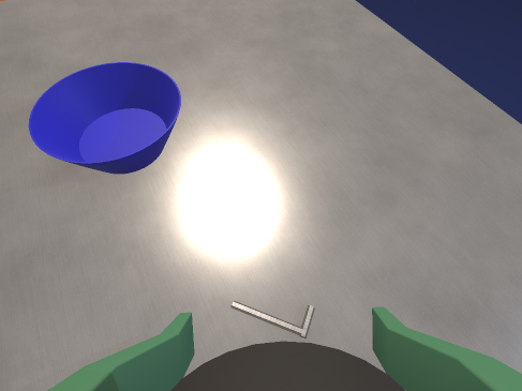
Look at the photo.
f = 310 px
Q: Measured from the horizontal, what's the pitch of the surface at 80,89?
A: Approximately 62 degrees.
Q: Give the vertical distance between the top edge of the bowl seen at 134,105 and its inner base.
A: Approximately 0.031 meters.
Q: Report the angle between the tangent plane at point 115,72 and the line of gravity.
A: Approximately 27 degrees.
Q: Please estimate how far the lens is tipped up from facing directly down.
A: Approximately 34 degrees.
